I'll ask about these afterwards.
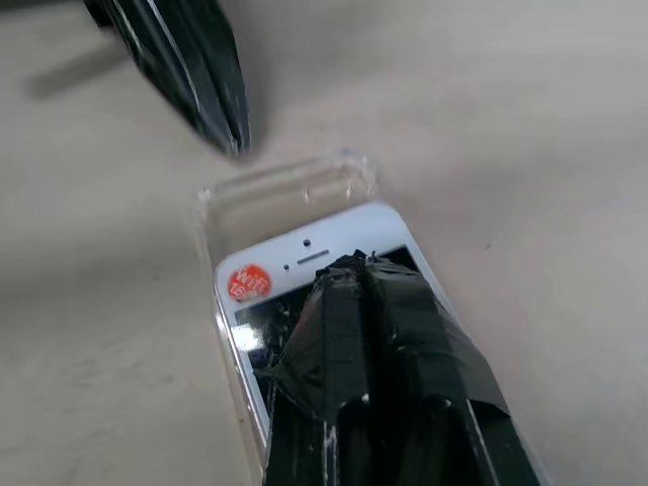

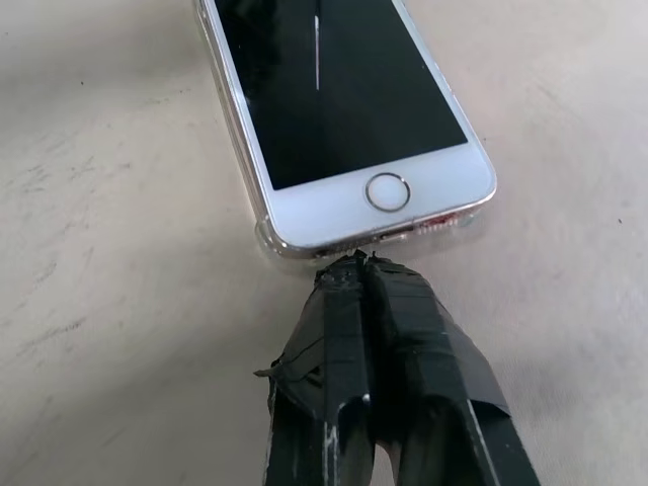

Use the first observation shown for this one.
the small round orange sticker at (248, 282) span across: 1.2 cm
